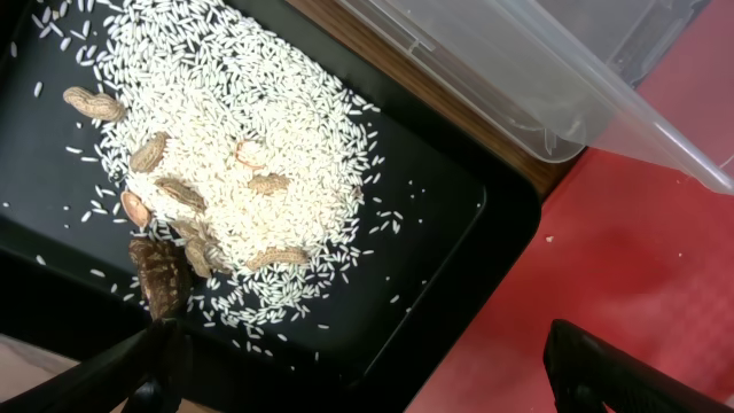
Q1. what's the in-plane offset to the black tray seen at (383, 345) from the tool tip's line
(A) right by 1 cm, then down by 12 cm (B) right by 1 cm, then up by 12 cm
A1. A

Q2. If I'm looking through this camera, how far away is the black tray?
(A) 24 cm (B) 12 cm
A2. A

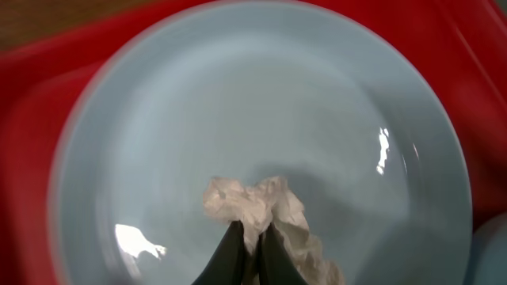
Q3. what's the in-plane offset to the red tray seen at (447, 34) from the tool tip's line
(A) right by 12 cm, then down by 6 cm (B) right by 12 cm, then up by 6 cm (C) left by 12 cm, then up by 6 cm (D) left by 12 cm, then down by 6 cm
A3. B

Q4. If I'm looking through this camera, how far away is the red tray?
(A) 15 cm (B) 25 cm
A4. A

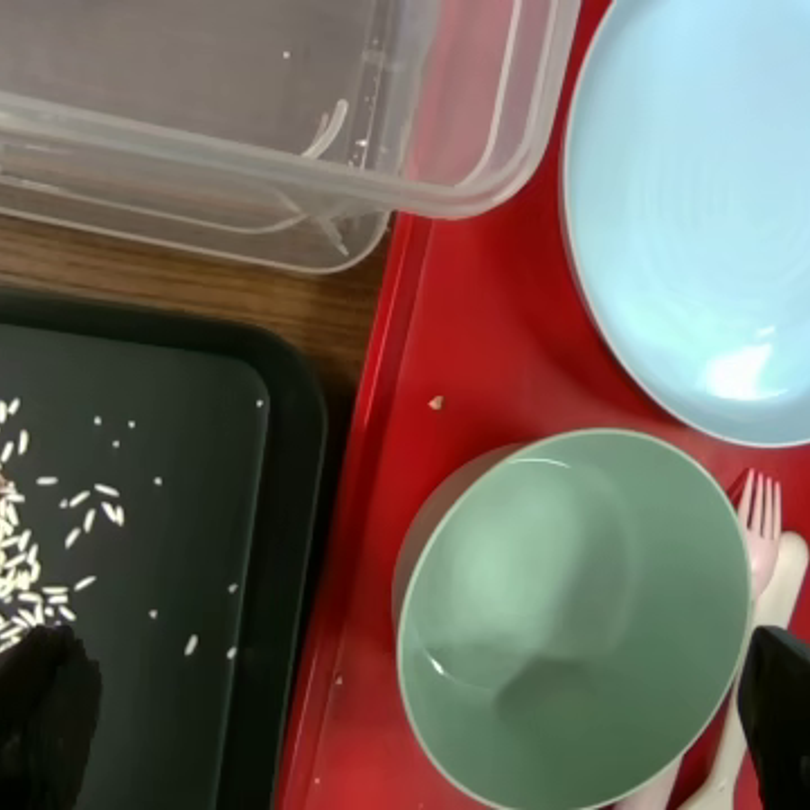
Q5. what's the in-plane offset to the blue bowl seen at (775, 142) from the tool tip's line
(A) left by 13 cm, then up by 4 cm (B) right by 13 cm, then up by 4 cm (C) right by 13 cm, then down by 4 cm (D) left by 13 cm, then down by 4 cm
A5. B

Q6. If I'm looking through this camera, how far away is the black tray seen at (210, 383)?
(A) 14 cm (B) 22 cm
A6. B

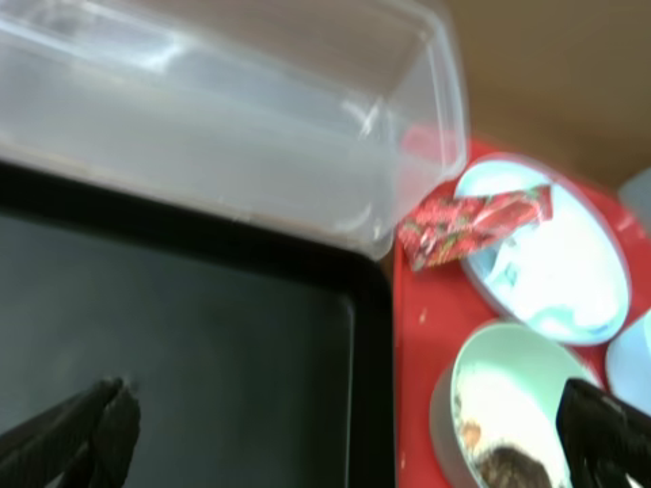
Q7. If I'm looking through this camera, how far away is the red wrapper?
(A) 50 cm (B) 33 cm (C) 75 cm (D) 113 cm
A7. B

